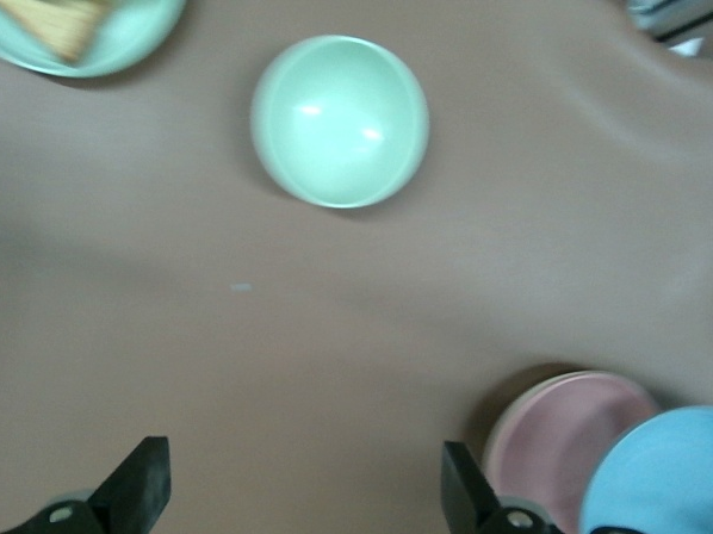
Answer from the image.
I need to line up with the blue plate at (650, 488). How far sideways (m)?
right: 0.315 m
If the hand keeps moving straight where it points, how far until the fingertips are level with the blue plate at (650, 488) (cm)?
26.7 cm
